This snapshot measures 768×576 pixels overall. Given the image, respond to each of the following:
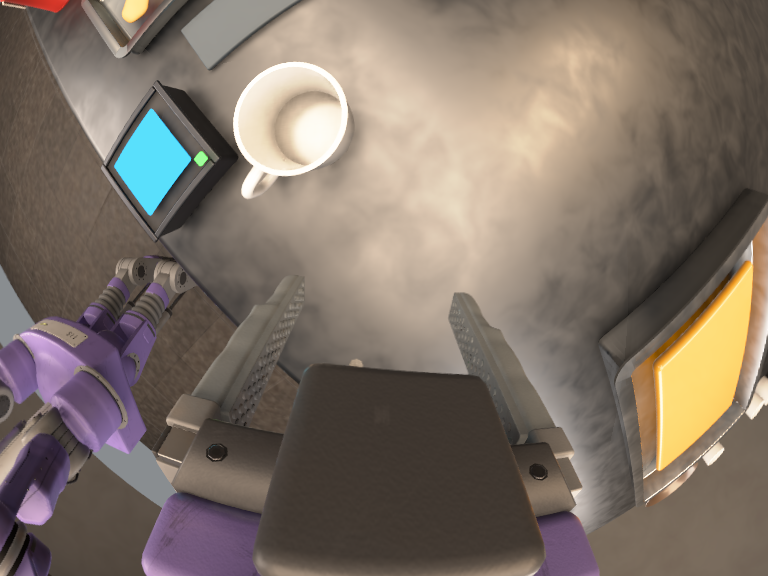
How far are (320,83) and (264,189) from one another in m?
0.11

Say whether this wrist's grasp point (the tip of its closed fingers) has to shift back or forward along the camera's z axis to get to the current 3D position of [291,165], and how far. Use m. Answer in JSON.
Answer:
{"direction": "forward", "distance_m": 0.094}

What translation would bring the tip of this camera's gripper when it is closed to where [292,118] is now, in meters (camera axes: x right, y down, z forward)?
(-0.089, -0.175, 0.102)

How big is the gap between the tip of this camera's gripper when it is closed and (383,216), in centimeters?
17.0

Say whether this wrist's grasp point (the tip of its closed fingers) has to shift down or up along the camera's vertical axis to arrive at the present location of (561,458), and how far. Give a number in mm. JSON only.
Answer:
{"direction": "down", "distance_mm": 42}

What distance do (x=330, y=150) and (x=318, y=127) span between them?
93 mm

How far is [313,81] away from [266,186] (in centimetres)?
10.8

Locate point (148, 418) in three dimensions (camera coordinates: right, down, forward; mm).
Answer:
(-1757, 974, 1709)

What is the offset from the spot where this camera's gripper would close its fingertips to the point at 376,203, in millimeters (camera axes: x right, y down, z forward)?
(-5, -93, 145)

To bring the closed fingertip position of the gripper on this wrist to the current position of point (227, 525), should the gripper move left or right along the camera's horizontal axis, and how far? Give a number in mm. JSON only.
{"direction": "left", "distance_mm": 23}

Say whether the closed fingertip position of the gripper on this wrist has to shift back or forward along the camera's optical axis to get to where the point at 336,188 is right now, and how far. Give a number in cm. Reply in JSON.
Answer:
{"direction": "forward", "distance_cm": 13.8}

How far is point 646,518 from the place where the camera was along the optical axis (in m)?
1.71

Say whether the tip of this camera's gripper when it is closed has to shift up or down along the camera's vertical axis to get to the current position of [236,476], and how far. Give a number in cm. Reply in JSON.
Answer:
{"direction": "down", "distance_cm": 3.0}

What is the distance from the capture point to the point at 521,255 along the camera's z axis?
13.25 inches

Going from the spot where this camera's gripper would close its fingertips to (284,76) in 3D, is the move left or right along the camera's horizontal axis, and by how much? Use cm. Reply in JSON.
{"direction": "left", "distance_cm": 7.7}

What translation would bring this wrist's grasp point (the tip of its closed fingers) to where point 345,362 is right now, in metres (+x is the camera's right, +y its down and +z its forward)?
(-0.047, 0.091, 0.223)

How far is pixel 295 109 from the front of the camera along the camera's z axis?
0.27m

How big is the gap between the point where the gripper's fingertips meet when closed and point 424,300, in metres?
0.20

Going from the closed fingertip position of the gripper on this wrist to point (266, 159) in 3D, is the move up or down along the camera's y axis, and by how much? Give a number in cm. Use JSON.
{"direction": "up", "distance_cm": 11.3}

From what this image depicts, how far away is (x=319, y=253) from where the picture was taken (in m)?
0.33
